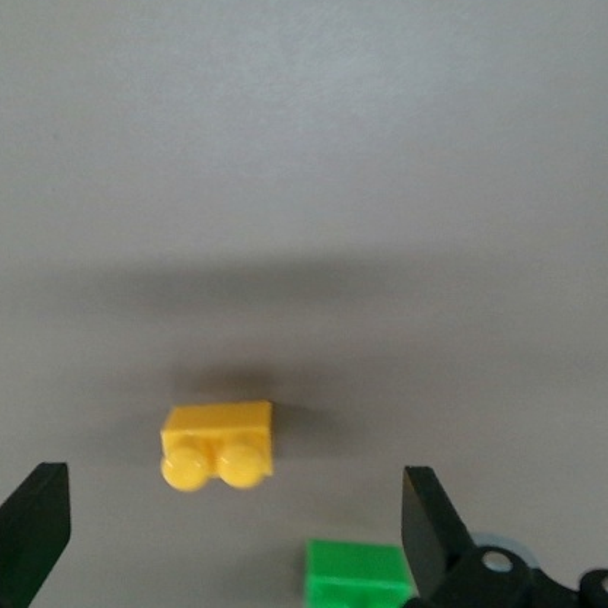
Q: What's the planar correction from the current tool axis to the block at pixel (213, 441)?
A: Left by 25 mm, down by 52 mm.
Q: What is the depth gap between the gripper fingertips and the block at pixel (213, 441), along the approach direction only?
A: Roughly 154 mm.
